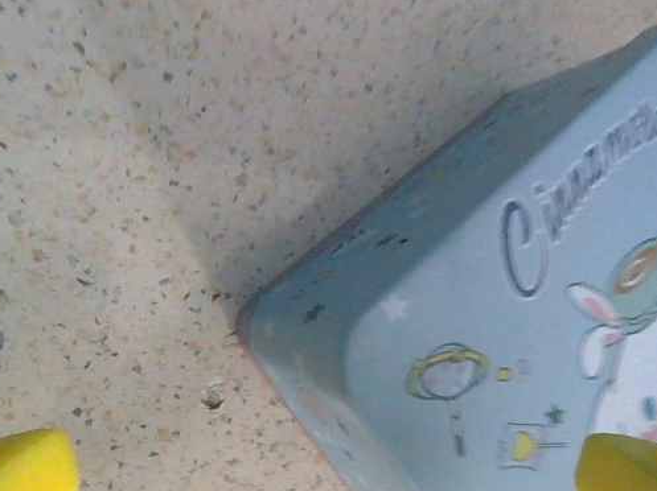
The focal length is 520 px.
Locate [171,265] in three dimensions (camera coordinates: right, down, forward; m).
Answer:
(-0.049, 0.006, 0.159)

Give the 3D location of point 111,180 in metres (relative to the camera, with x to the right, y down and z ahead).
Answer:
(-0.064, -0.019, 0.152)

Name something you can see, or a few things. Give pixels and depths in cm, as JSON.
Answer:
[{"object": "tin", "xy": [450, 350], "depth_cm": 11.2}]

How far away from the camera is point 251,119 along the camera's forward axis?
174mm

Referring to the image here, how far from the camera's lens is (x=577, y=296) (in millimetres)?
132

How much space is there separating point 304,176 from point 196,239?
0.146 feet

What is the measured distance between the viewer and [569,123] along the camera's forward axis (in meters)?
0.134

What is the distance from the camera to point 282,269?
176 mm

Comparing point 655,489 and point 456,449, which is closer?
point 655,489

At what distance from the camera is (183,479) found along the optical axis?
15.7 centimetres

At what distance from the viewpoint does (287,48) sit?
0.595 feet

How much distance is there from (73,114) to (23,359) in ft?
0.234

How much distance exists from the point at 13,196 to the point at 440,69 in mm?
162

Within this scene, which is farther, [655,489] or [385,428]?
[385,428]

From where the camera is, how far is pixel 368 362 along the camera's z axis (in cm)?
10.3

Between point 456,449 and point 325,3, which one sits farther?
point 325,3

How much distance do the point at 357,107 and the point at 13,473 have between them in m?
0.158

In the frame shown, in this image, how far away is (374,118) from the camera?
0.645ft
